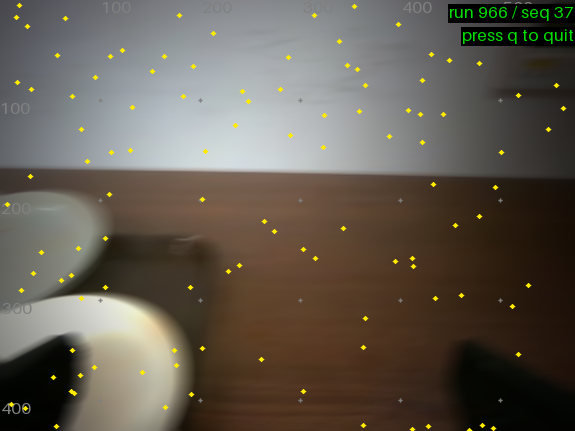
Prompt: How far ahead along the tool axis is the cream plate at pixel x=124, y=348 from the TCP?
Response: 16 cm

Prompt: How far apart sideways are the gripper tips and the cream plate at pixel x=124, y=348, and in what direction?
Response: left: 11 cm

